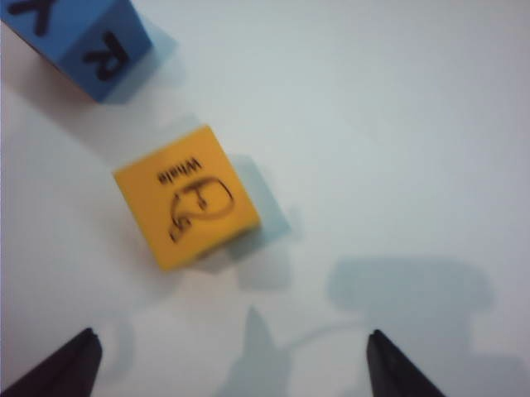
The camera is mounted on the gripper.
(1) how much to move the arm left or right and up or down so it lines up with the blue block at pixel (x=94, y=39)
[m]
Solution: left by 0.08; up by 0.05
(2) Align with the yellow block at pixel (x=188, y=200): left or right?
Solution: left
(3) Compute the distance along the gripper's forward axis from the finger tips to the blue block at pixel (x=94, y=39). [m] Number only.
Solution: 0.14
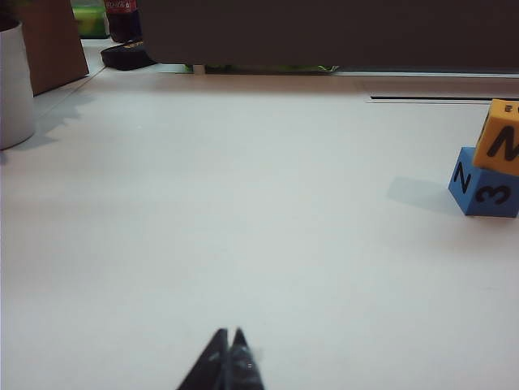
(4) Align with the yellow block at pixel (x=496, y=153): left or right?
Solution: right
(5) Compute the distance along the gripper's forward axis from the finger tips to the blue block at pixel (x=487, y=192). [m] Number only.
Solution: 0.24
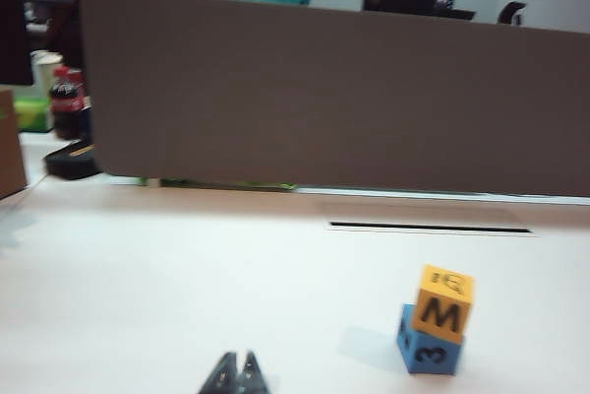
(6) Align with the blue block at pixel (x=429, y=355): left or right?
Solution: right
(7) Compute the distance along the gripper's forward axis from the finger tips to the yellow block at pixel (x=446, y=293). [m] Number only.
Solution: 0.27
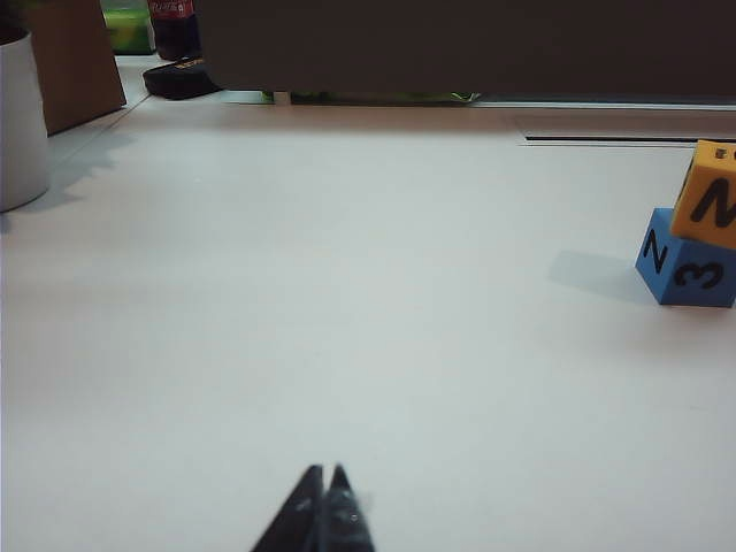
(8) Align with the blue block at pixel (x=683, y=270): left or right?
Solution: right
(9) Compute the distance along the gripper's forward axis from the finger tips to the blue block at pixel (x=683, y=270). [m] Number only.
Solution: 0.25
